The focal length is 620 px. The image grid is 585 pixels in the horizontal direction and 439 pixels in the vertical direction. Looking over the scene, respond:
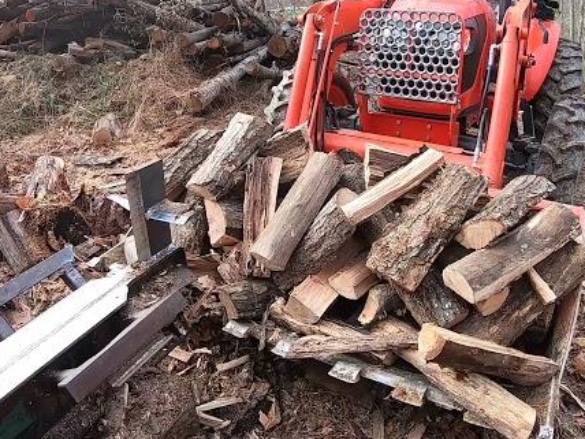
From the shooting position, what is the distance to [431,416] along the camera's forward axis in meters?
3.35

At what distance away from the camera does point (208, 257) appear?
369 cm

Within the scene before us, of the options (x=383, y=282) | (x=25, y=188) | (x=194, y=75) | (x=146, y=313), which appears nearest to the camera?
(x=146, y=313)

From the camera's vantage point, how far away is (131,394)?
3361 millimetres

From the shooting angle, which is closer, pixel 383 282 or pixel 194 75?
pixel 383 282

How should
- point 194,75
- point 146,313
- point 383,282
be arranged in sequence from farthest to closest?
point 194,75
point 383,282
point 146,313

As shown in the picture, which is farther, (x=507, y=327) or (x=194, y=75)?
(x=194, y=75)

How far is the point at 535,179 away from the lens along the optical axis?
326cm

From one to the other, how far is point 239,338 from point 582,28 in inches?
489

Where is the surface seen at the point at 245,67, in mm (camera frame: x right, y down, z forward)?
(-733, -2357, 9523)

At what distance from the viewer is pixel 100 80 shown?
927 centimetres

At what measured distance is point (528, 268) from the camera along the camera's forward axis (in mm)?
2986

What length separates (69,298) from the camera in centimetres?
290

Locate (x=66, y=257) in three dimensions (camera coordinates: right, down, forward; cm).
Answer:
(-121, 20, 330)

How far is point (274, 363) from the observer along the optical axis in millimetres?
3656

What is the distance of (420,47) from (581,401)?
2.43 metres

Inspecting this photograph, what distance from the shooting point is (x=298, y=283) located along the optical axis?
3.40m

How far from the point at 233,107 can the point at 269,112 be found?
11.8 ft

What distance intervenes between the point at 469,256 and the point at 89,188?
427cm

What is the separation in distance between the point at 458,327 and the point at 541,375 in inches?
16.7

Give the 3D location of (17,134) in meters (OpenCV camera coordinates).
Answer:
(-3.72, -1.15, 8.26)

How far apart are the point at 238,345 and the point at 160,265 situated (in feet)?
2.61

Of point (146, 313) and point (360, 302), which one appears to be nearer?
point (146, 313)
